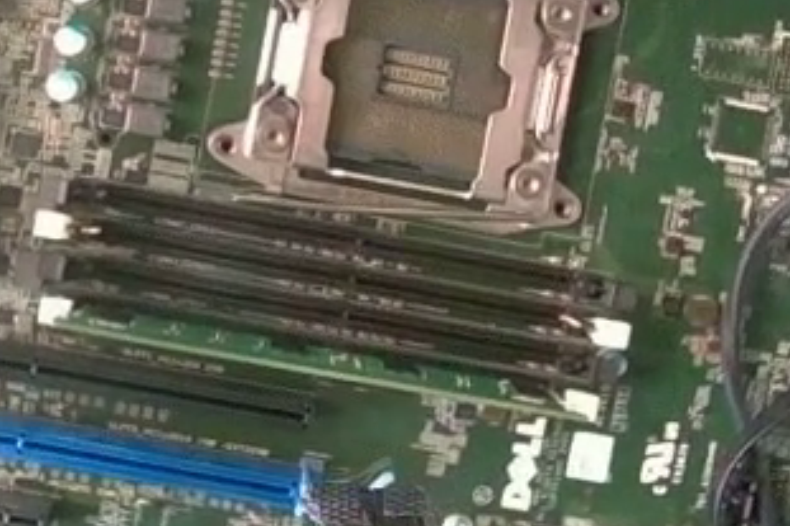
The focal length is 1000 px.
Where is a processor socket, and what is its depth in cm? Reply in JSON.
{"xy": [415, 54], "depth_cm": 27.4}
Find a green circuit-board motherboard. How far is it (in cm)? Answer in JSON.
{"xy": [369, 143], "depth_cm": 27.4}
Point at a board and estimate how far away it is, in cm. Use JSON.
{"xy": [732, 87], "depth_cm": 27.9}
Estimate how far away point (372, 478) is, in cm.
27.7
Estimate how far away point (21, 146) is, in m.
0.274
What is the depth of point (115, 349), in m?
0.277
